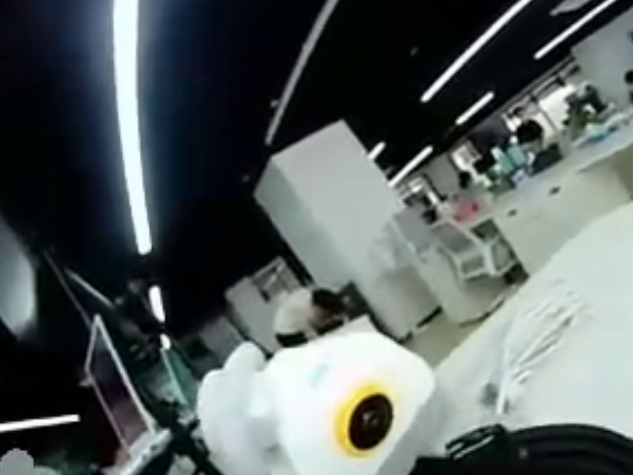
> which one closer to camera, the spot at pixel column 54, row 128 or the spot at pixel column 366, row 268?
The spot at pixel column 54, row 128 is in front.
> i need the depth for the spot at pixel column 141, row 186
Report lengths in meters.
It's roughly 3.72 meters from the lens.
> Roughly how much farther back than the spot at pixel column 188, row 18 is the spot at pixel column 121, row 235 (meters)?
My estimate is 1.86 meters.
